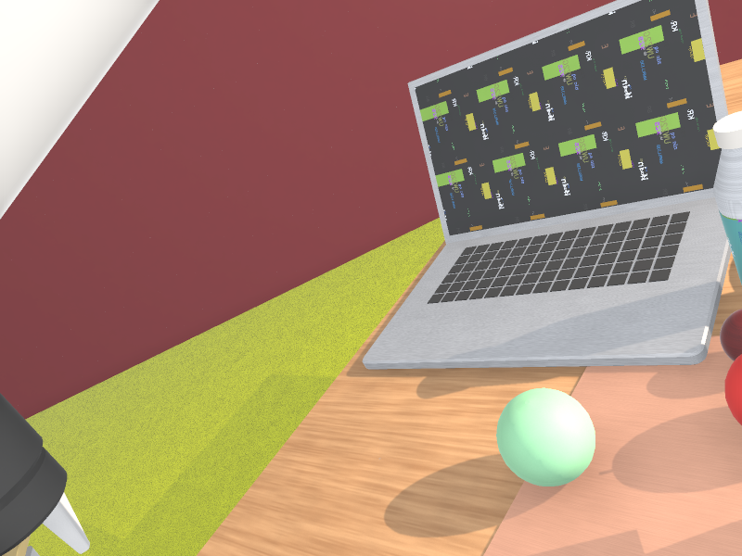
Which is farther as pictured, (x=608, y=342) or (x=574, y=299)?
(x=574, y=299)

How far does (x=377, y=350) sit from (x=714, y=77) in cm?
42.6

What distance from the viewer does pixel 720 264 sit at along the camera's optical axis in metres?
0.546

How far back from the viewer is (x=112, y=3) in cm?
21.0

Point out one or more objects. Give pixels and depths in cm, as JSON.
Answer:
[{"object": "ball", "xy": [545, 437], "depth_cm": 41.9}]

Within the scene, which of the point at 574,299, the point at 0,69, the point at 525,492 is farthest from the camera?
the point at 574,299

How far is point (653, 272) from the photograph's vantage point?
0.579m

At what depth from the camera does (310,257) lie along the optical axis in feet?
10.930

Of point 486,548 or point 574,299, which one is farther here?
point 574,299

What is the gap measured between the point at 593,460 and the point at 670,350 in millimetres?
107

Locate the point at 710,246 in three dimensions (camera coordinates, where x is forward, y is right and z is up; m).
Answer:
(0.572, 0.301, 0.028)

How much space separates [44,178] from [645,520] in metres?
3.312

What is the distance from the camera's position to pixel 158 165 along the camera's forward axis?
311.2 centimetres

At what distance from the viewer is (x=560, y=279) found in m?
0.645

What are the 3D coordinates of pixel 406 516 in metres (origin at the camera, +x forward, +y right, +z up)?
(0.502, 0.028, -0.186)

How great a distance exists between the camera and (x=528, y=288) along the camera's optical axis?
659 millimetres

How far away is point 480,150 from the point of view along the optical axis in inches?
30.78

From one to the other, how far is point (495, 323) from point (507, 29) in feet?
8.356
